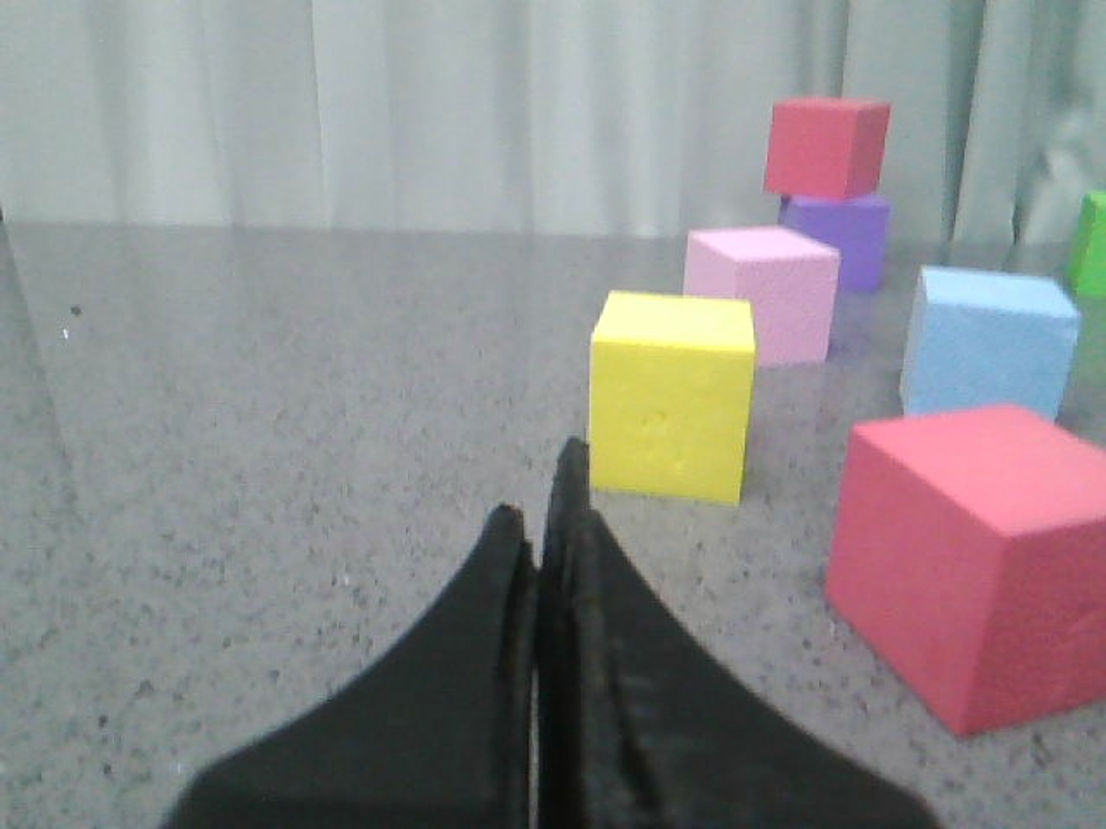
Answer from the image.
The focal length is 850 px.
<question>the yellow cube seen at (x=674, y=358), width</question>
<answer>5.9cm</answer>
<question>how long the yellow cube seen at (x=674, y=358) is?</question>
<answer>8.4cm</answer>
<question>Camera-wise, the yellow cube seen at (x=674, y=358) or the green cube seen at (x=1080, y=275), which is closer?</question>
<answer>the yellow cube</answer>
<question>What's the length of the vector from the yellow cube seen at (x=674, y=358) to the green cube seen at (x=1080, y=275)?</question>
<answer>44.2cm</answer>
